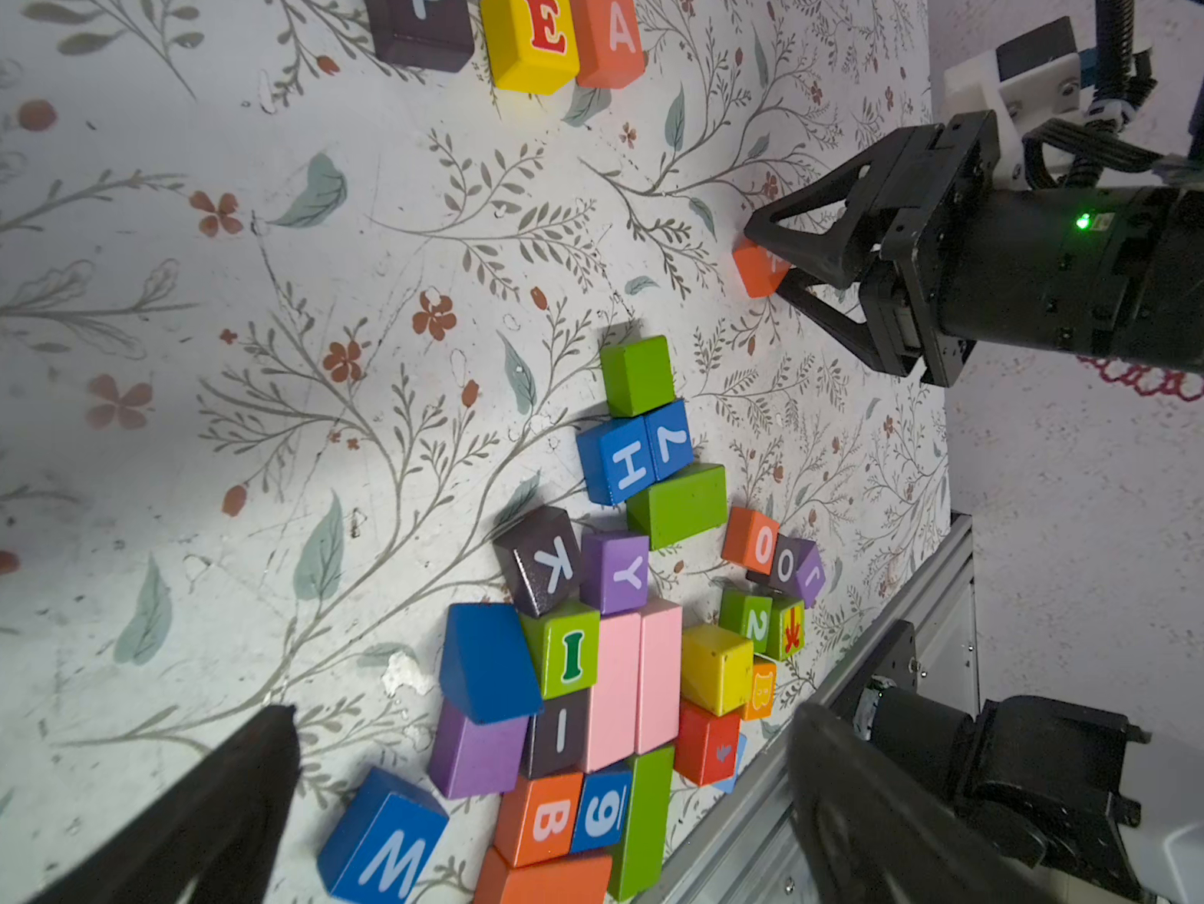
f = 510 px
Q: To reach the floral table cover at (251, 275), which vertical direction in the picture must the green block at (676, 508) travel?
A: Up.
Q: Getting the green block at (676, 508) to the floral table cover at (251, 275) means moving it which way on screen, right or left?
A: Left.
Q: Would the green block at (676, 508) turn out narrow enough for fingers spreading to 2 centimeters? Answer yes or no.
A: No.
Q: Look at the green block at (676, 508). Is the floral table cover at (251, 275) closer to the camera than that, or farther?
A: Closer.
